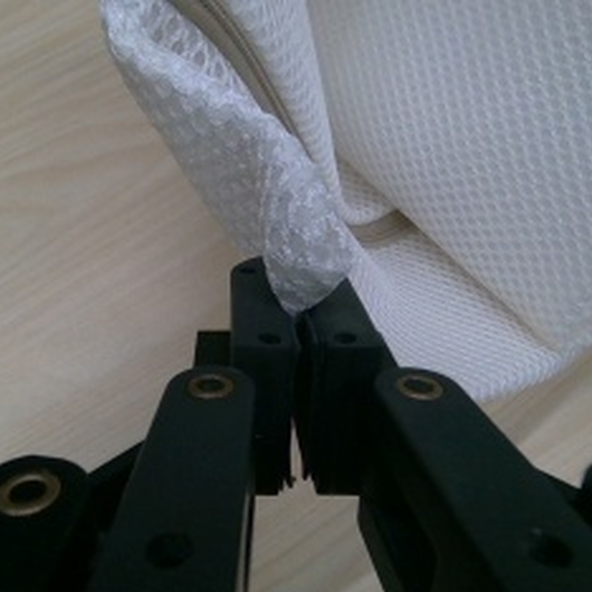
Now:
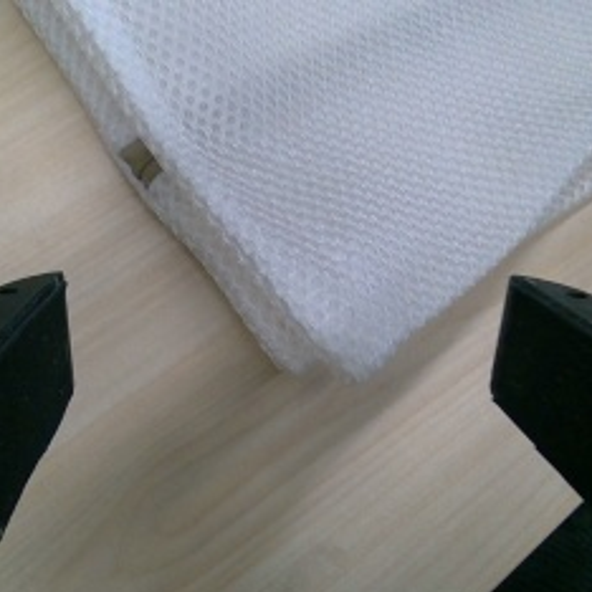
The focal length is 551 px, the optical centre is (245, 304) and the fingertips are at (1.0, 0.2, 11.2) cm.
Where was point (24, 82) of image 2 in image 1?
[98, 253]
